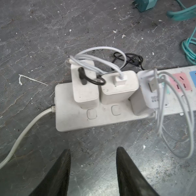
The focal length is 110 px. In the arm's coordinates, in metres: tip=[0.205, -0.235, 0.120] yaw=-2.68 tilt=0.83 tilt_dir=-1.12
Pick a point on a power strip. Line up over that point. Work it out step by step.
Power strip: pixel (106, 119)
Going straight down, the gripper lands at: (92, 146)
Gap right in the image ≈ 0.023 m
Gap up in the image ≈ 0.041 m
Image right, in the arm's axes = (cos(yaw), sin(yaw)) = (cos(-2.68), sin(-2.68)) = (-0.895, -0.445)
Image up, in the arm's axes = (-sin(yaw), cos(yaw)) = (0.445, -0.895)
Move = gap right × image right + gap up × image up = 0.023 × (-0.895, -0.445) + 0.041 × (0.445, -0.895) = (-0.002, -0.047) m
New position = tip + move = (0.205, -0.235) + (-0.002, -0.047) = (0.203, -0.282) m
Length of the move = √((-0.002)² + (-0.047)²) = 0.047 m
Already lined up (within 0.02 m)? 0.047 ≥ 0.02, so no
